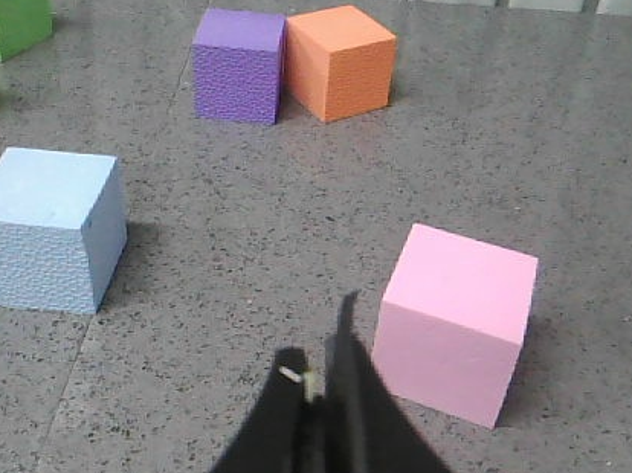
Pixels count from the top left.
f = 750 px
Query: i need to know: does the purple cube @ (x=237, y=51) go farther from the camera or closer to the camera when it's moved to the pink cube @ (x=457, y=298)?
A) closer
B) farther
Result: A
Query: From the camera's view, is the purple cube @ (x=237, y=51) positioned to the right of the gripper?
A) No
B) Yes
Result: A
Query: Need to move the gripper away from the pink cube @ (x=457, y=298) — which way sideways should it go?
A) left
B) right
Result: A
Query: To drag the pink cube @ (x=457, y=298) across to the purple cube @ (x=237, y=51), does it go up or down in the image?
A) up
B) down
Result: A
